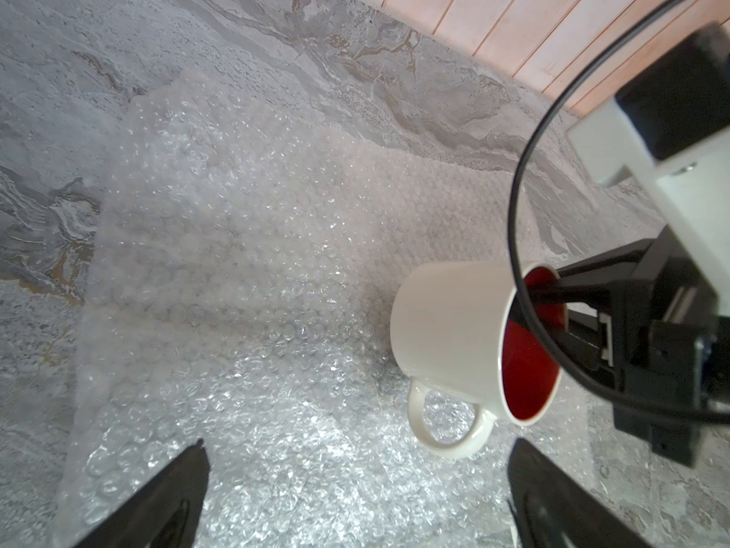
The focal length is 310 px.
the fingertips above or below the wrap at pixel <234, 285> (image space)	below
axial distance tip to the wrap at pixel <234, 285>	11.8 cm
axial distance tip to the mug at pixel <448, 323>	7.6 cm
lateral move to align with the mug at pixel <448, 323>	right: 4.9 cm
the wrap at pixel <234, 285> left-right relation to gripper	left
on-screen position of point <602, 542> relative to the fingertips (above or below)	below
